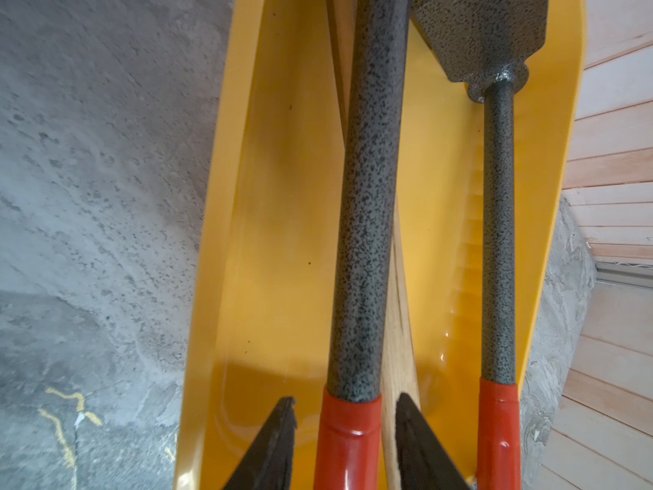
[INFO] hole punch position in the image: Can't see any hole punch.
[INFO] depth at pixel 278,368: 17.7 centimetres.
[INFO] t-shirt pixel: Not in view.
